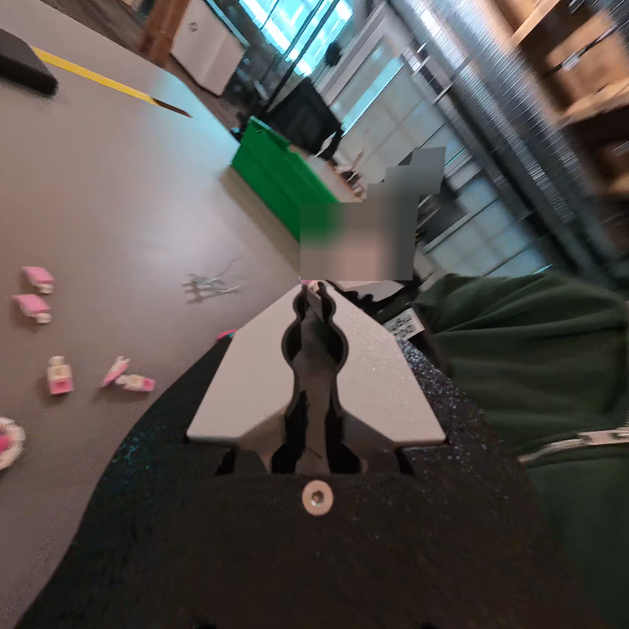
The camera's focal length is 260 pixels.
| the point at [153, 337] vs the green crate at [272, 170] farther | green crate at [272, 170] |
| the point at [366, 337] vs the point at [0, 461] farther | point at [0, 461] |
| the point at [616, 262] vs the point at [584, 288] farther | point at [616, 262] |
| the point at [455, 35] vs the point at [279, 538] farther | point at [455, 35] |
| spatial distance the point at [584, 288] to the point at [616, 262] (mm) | 5459 |
